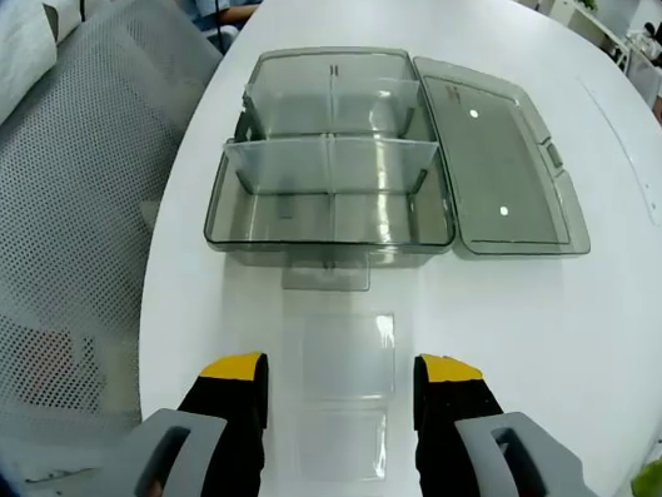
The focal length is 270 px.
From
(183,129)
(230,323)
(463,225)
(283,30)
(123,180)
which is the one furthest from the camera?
(283,30)

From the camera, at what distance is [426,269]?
0.150 meters

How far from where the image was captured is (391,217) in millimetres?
161

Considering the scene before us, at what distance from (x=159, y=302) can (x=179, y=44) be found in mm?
271

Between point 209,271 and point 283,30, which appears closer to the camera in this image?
point 209,271

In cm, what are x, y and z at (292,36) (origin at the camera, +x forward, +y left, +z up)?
(24.6, 5.1, 25.9)

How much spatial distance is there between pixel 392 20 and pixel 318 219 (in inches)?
12.79

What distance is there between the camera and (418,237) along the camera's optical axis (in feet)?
0.499

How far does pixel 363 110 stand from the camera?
0.175 m

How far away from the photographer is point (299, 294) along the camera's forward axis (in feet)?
0.489

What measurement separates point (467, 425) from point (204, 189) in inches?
7.93

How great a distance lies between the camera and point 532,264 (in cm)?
14.5

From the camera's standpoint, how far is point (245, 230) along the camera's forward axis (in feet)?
0.523

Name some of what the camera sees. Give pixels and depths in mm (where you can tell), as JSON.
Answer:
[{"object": "box", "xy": [331, 170], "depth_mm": 147}, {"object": "mesh chair", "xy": [78, 183]}]

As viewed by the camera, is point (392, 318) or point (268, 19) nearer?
point (392, 318)

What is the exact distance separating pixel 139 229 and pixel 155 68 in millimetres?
172

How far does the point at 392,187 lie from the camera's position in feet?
0.537

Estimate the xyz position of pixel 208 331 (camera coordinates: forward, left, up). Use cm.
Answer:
(14.4, 7.5, -5.1)
